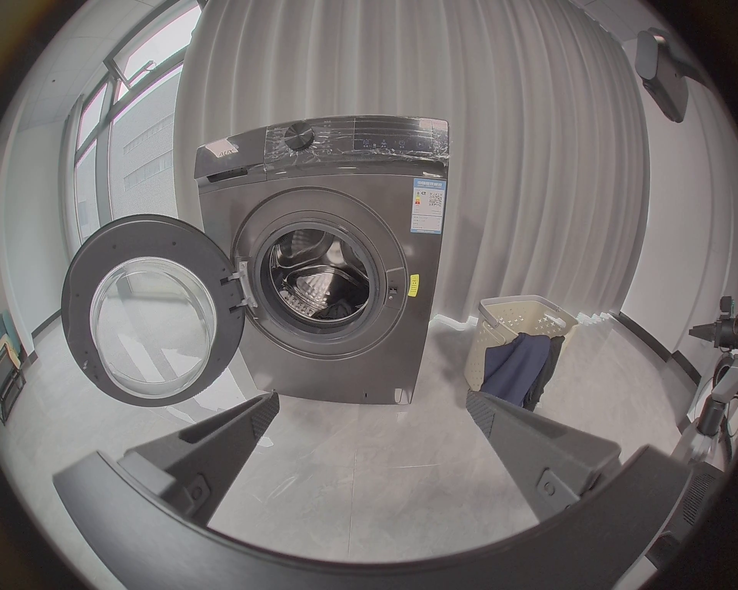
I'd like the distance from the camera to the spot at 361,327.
Roughly 51.8 cm.
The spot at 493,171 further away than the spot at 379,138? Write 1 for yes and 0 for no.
1
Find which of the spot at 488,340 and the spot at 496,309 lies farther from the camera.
The spot at 496,309.
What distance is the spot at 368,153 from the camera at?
Roughly 32.8 cm.
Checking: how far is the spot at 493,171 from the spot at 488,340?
Roughly 77.1 cm.
